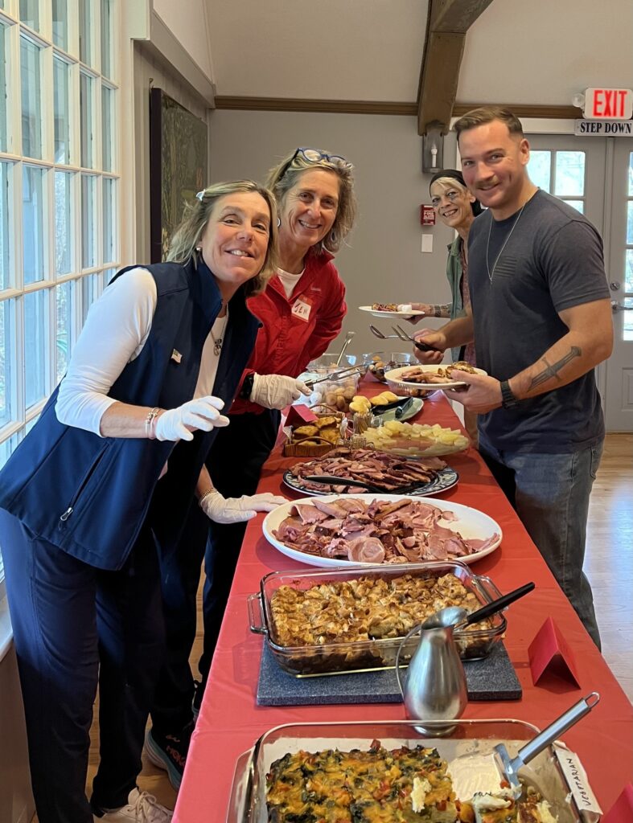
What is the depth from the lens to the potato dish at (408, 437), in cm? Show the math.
Edges: (360, 435), (469, 444)
Real size across the view ≈ 30.4 cm
Size in pixels = √((469 − 360)² + (444 − 435)²) = 109 px
Focal length ≈ 810 px
Depth = focal length × real size / size in pixels = 810 × 30.4 / 109 = 225.9 cm
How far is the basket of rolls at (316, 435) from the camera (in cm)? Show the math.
Edges: (283, 441), (343, 441)
Real size across the view ≈ 16.9 cm
Size in pixels = 343 − 283 = 60 px
Depth = focal length × real size / size in pixels = 810 × 16.9 / 60 = 228.1 cm
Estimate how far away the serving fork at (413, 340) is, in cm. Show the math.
Edges: (391, 326), (435, 352)
Real size across the view ≈ 16.9 cm
Size in pixels = √((435 − 391)² + (352 − 326)²) = 51 px
Depth = focal length × real size / size in pixels = 810 × 16.9 / 51 = 268.4 cm
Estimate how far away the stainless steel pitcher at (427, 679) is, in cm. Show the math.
Edges: (441, 609), (440, 735)
Real size across the view ≈ 14.7 cm
Size in pixels = √((441 − 440)² + (735 − 609)²) = 126 px
Depth = focal length × real size / size in pixels = 810 × 14.7 / 126 = 94.5 cm
